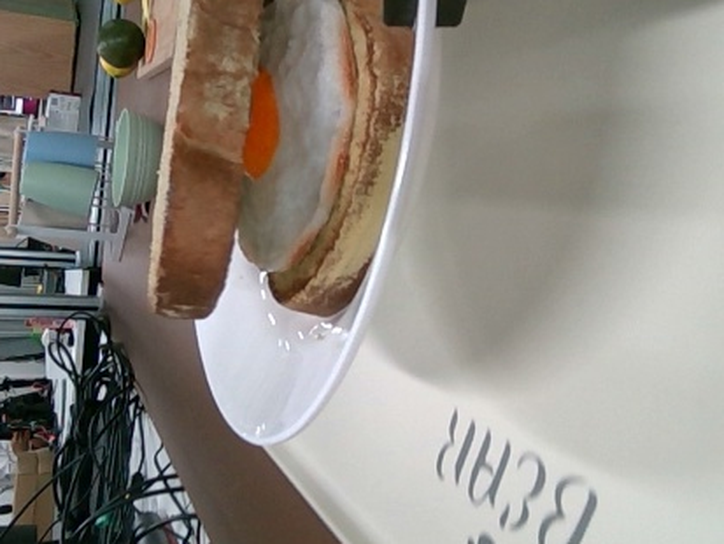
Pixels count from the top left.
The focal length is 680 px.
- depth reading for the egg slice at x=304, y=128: 187 millimeters
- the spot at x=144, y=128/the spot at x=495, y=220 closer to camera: The spot at x=495, y=220
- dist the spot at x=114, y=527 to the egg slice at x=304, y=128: 747 millimeters
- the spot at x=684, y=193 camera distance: 175 millimeters
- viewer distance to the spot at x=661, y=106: 182 millimeters
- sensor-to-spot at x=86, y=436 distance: 1121 millimeters
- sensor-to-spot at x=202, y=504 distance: 606 millimeters
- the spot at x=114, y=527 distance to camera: 800 millimeters
